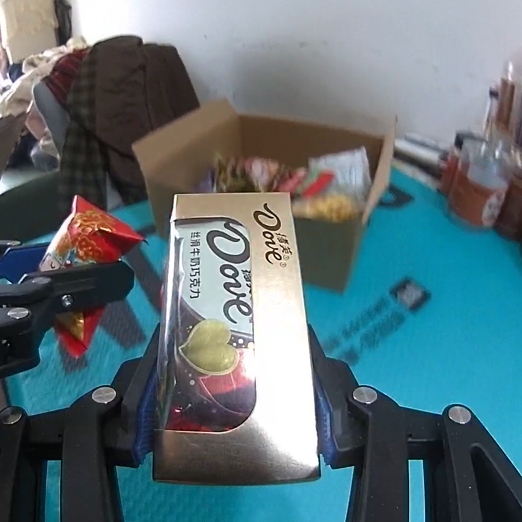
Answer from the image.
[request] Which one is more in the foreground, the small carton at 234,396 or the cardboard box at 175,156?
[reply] The small carton
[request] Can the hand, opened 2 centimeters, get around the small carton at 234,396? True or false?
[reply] False
